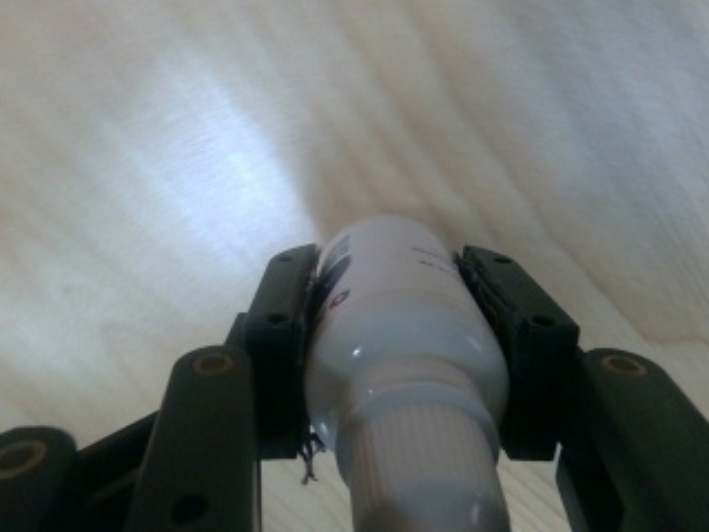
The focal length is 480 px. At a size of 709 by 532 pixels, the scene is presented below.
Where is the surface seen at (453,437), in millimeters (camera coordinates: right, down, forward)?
(12, 21, 59)

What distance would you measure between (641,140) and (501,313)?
0.212 ft

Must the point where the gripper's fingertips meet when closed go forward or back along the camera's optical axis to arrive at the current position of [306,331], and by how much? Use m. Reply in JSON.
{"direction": "back", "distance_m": 0.032}

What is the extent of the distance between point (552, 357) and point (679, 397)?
0.053ft

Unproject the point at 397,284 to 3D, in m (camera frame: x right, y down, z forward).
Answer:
(0.007, 0.003, 0.076)

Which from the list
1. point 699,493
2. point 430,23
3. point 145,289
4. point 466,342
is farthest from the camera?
point 145,289

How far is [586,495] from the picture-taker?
66 mm

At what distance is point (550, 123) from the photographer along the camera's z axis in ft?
0.366

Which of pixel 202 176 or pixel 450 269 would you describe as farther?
pixel 202 176

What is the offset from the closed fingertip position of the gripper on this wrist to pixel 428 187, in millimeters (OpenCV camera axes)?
(12, -25, 5)

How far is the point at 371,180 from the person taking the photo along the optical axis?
11.7 centimetres

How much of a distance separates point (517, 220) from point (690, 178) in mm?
41

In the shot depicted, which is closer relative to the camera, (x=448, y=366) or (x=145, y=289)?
(x=448, y=366)

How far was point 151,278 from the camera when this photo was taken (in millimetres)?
127

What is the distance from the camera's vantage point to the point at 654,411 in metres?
0.062

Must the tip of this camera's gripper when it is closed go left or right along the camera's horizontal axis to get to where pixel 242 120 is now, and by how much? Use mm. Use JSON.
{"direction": "left", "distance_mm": 32}

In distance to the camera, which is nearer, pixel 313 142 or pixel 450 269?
pixel 450 269

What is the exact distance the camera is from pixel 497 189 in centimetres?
11.7

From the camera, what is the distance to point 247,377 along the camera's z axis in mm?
68

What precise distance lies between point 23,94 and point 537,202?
12.5 centimetres

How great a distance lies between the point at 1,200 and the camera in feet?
0.392

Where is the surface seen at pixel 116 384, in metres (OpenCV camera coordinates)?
(-0.071, 0.035, 0.141)

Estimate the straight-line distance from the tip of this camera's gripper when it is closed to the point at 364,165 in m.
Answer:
0.031

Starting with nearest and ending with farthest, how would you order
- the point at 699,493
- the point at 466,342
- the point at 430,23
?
the point at 699,493 → the point at 466,342 → the point at 430,23

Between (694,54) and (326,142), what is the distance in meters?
0.082

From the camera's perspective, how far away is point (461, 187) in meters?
0.117

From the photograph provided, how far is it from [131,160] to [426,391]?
0.093 m
